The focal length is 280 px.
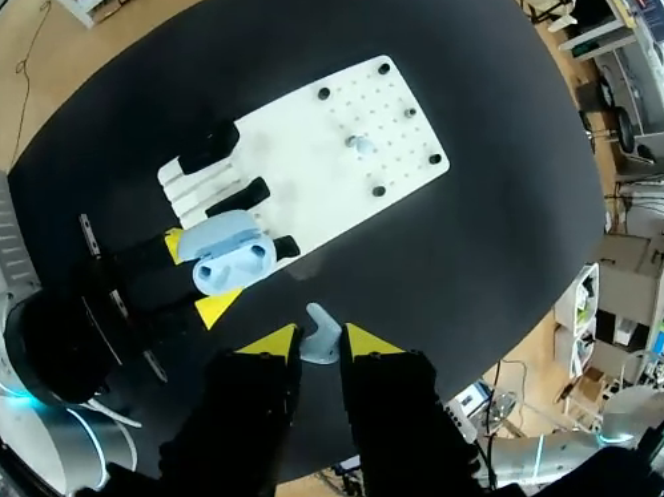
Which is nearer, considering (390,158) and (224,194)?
(224,194)

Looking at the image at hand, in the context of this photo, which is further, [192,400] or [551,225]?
[551,225]

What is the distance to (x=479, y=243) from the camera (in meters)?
0.34

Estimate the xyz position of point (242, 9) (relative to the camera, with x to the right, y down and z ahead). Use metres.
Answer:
(-0.110, -0.288, 0.237)

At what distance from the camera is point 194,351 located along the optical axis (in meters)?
0.29

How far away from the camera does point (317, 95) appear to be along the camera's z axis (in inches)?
10.49

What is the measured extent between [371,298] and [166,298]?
235mm

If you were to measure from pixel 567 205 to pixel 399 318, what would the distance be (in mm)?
367

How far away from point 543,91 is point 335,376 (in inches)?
21.96

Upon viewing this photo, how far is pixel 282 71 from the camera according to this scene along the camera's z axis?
0.26m

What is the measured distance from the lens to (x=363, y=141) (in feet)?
0.84

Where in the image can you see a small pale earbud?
[320, 330]

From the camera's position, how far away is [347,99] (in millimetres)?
272

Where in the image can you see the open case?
(230, 255)

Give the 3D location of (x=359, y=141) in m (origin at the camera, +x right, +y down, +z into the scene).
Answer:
(0.027, -0.103, 0.257)

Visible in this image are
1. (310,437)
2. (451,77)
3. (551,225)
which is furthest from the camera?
(551,225)

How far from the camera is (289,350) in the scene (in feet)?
0.29

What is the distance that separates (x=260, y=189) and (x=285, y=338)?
0.17 m

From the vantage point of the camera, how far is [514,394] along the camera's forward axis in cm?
130.9
